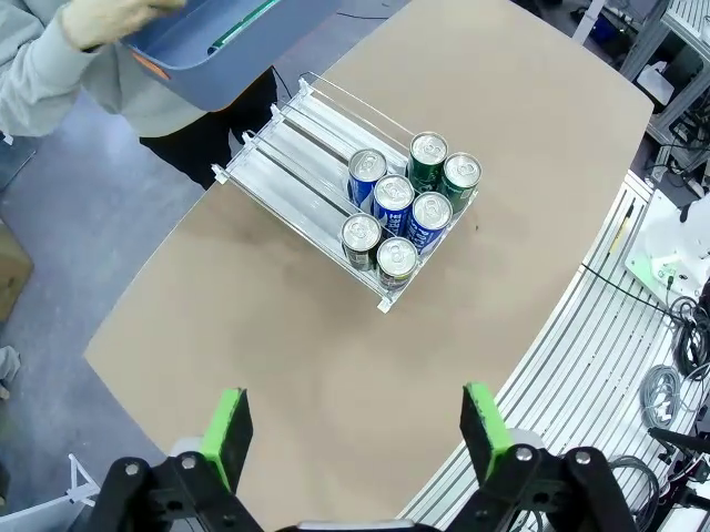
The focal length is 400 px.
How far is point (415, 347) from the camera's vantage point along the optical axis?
600 mm

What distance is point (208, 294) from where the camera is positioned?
0.628 m

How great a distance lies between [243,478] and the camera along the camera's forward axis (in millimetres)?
561

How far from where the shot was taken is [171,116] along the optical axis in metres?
0.636

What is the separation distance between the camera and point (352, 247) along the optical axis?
507mm

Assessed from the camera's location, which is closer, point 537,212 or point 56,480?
point 537,212

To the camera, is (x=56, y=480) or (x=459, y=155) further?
(x=56, y=480)

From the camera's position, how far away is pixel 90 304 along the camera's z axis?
1530 mm

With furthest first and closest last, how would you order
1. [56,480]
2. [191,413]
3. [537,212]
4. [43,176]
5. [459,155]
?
[43,176]
[56,480]
[537,212]
[191,413]
[459,155]

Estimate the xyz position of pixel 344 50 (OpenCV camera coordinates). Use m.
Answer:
(-0.062, -1.105, 1.818)

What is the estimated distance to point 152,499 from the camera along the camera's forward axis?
0.080 m

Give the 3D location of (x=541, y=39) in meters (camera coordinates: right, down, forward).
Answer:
(0.417, -0.517, 0.729)

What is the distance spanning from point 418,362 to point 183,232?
0.452 m

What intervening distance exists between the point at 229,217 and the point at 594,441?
836mm

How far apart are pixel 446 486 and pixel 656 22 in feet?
5.923

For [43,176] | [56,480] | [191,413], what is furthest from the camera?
[43,176]

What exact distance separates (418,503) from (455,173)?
59.7cm

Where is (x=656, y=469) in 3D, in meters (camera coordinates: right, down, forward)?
(0.683, 0.458, 0.641)

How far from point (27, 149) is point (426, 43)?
2.402 m

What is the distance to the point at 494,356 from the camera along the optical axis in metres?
0.593

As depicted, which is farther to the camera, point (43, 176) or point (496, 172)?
point (43, 176)

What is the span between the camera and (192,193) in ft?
5.387

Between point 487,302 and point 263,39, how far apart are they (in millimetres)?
492
